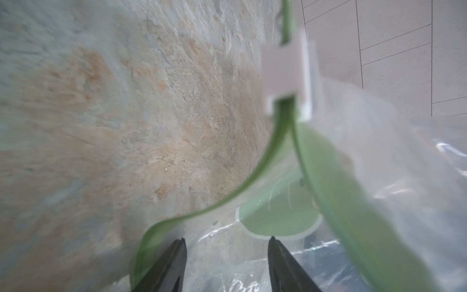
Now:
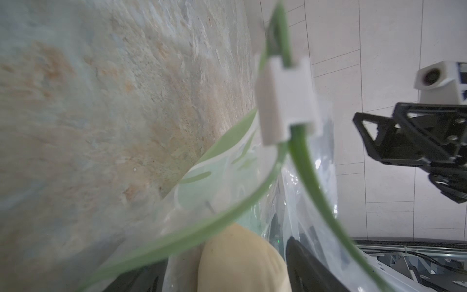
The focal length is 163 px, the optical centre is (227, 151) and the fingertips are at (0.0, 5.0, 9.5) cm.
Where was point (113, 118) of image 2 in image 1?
[146, 118]
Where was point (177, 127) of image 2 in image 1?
[208, 126]
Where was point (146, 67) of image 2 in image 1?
[179, 65]
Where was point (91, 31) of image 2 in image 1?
[128, 32]
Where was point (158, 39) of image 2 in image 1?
[191, 36]
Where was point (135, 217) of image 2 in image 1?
[166, 216]
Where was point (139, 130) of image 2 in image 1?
[171, 129]
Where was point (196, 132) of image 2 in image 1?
[227, 131]
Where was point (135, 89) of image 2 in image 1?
[168, 88]
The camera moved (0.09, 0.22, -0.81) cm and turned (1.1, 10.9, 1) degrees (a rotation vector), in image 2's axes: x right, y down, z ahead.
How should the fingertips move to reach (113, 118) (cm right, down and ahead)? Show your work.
Match in image 1: (146, 118)
Lens distortion: small
Corrected for the turn = (146, 118) rotated by (-1.1, -10.9, -1) degrees = (103, 119)
Disparity in x = 103 - 113 = -10 px
Pixels from centre = 103 - 227 = -124 px
Depth = (focal length · move right - pixels from centre · move ahead) / disparity = (163 · 0.09 - (-124) · (-0.81)) / (-10) = (14.67 - 100.44) / (-10) = -85.77 / (-10) = 8.6 cm
Right of the camera = (x - centre x) · depth / focal length = (113 - 227) · 8.6 / 163 = -6.0 cm
Down from the camera = (y - centre y) · depth / focal length = (118 - 151) · 8.6 / 163 = -1.7 cm
Offset = (right, down, depth) - fingertips = (-6.0, -1.7, 8.6) - (0.0, 5.0, 9.5) = (-6.0, -6.7, -0.9) cm
Is that point where the fingertips would close? no
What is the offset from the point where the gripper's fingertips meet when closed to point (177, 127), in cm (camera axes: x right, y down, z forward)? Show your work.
Match in image 1: (208, 126)
Lens distortion: small
Corrected for the turn = (208, 126) rotated by (-1.1, -10.9, -1) degrees = (175, 129)
Disparity in x = 175 - 177 = -2 px, too small to triangulate
Estimated depth ≈ 12.7 cm
Right of the camera ≈ -3.9 cm
Down from the camera ≈ -1.7 cm
Offset = (right, down, depth) - fingertips = (-3.9, -1.7, 12.7) - (0.0, 5.0, 9.5) = (-3.9, -6.7, 3.2) cm
Is that point where the fingertips would close? no
